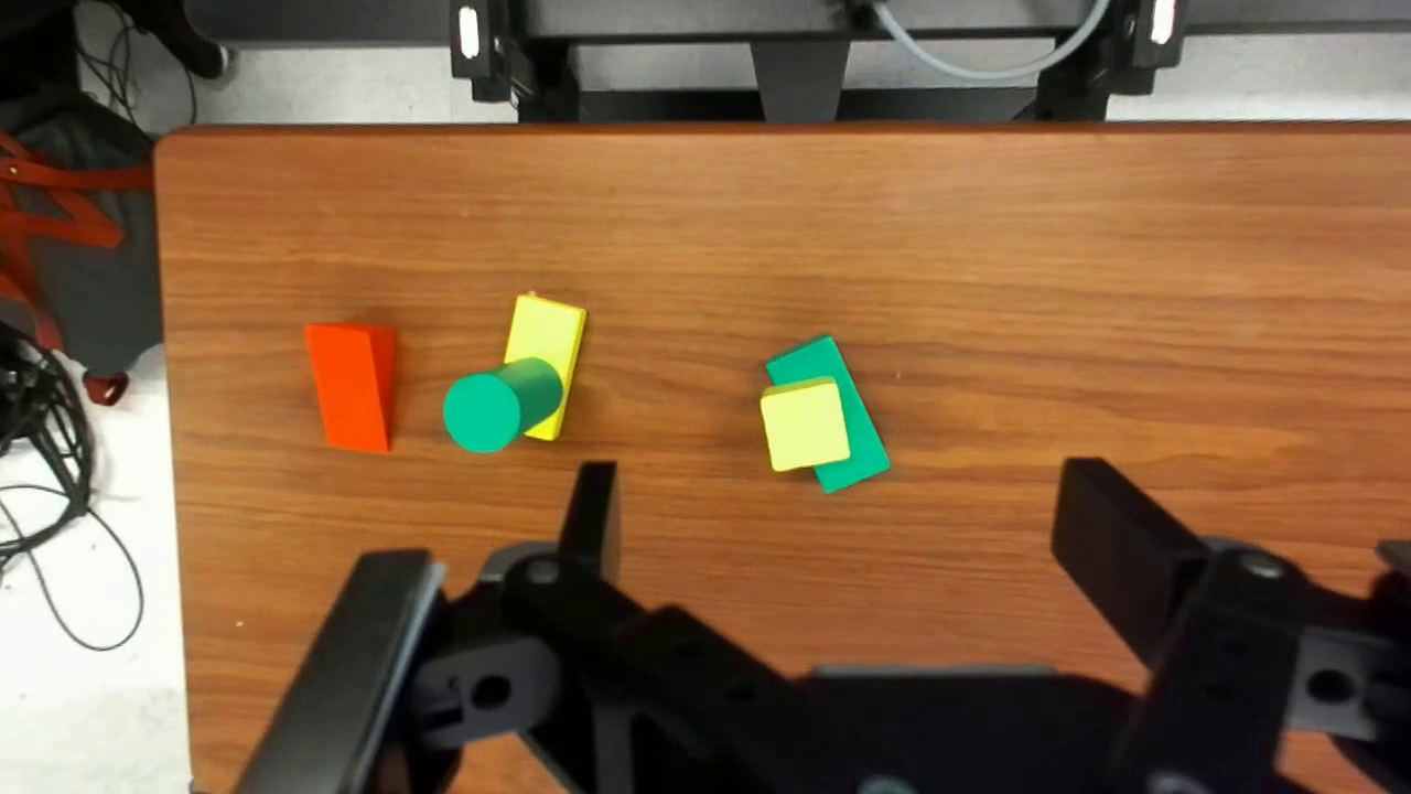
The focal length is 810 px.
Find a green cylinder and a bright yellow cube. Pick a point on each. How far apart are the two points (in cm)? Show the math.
Green cylinder: pixel (507, 398), depth ≈ 30.7 cm
Bright yellow cube: pixel (800, 406), depth ≈ 30.6 cm
Gap across the image ≈ 11.1 cm
Depth gap = 30.7 - 30.6 = 0.1 cm
Straight-line distance = √(gap across the image² + depth gap²) = √(11.1² + 0.1²) = 11.1 cm
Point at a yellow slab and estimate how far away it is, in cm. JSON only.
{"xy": [546, 326], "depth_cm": 36.1}
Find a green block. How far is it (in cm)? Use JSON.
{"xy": [816, 360], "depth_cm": 33.0}
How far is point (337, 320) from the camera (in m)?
0.388
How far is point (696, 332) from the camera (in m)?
0.366
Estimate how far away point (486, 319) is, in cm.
37.8
